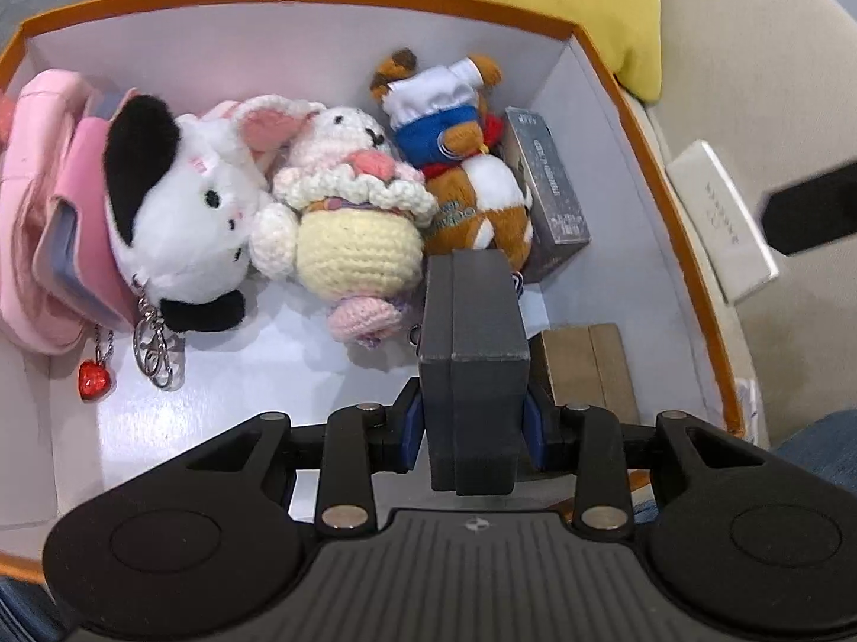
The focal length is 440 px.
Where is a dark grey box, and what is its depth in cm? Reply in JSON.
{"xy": [474, 338], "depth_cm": 12.0}
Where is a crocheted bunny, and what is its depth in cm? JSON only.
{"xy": [348, 220], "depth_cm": 16.6}
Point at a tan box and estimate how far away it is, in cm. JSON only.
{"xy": [585, 367], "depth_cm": 19.1}
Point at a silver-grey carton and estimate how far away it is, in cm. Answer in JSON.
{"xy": [551, 190], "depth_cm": 22.2}
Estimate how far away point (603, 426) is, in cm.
9.3
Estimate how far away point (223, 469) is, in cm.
7.3
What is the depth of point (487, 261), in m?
0.155
